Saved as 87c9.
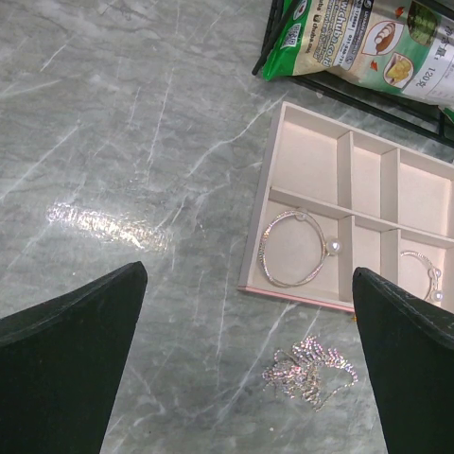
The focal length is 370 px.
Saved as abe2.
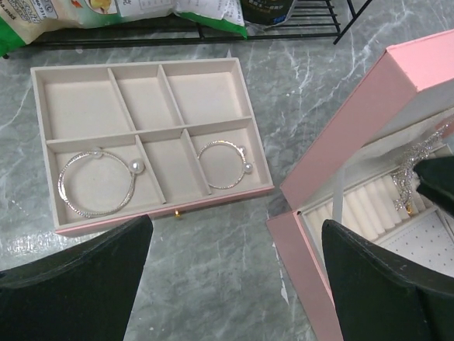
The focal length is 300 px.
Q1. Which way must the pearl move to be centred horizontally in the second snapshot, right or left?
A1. right

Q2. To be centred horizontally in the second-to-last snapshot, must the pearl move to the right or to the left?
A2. left

